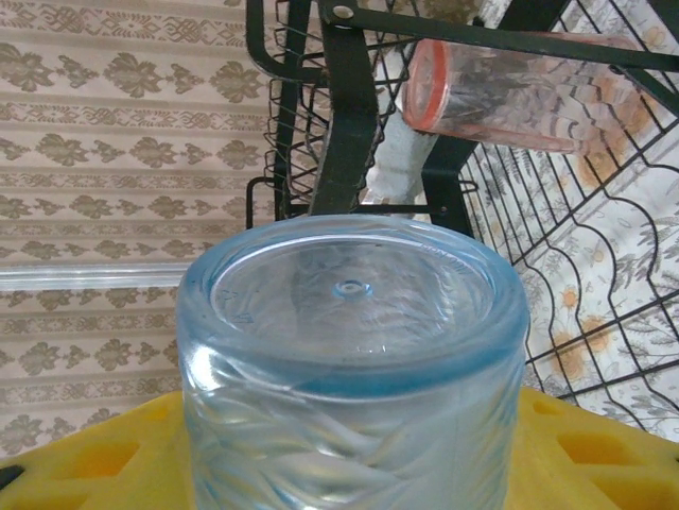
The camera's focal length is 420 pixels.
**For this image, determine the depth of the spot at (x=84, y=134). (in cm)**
The spot at (x=84, y=134) sits about 62.3 centimetres away.

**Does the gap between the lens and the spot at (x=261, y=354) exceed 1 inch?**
Yes

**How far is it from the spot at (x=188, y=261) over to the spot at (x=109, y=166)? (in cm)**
Approximately 31.3 centimetres.

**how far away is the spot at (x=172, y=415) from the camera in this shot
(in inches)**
Around 3.2 inches.

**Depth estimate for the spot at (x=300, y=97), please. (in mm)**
Maybe 349 millimetres.

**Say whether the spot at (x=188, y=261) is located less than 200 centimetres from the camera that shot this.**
Yes

